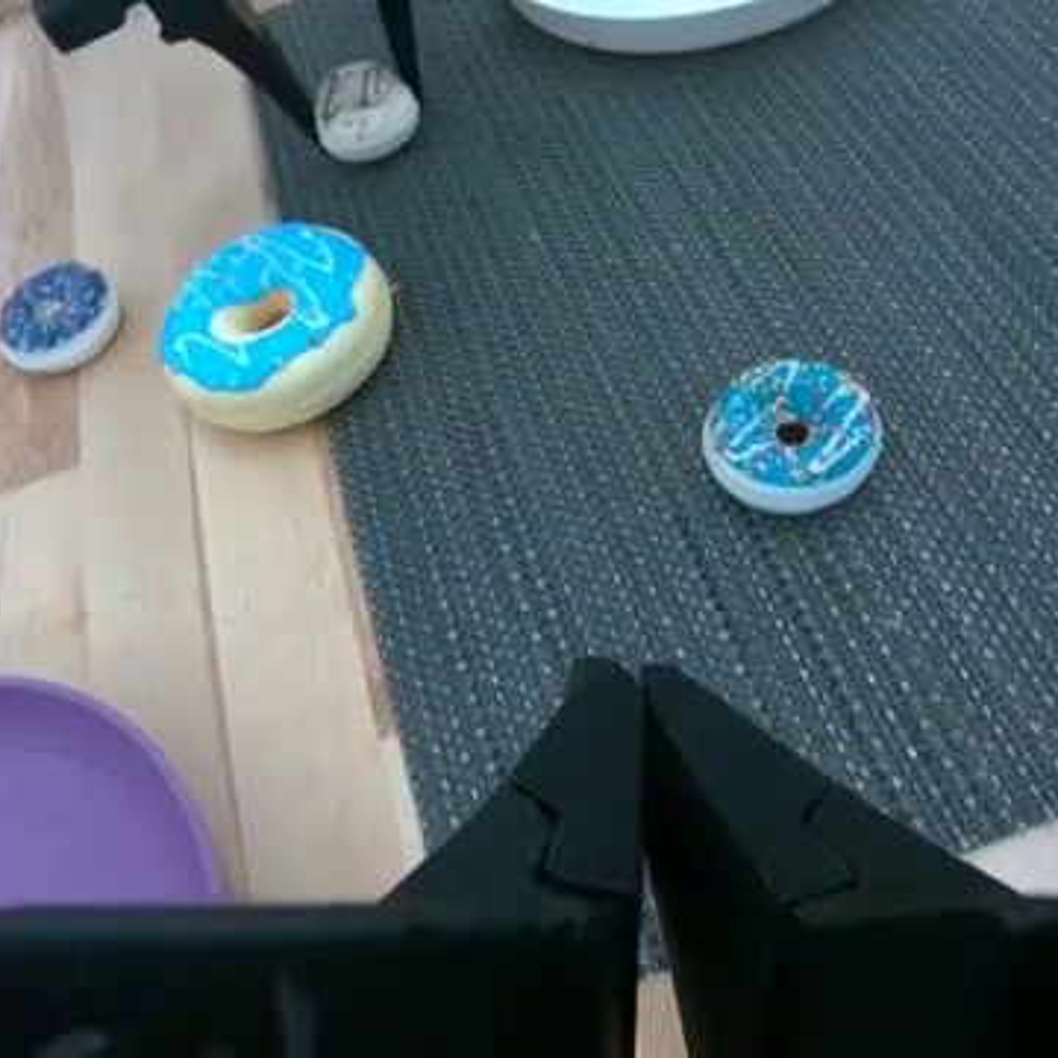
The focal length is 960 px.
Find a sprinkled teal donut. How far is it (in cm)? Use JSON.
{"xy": [792, 424], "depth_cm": 27.1}
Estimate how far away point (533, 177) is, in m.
0.37
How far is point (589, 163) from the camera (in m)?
0.37
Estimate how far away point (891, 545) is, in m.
0.26
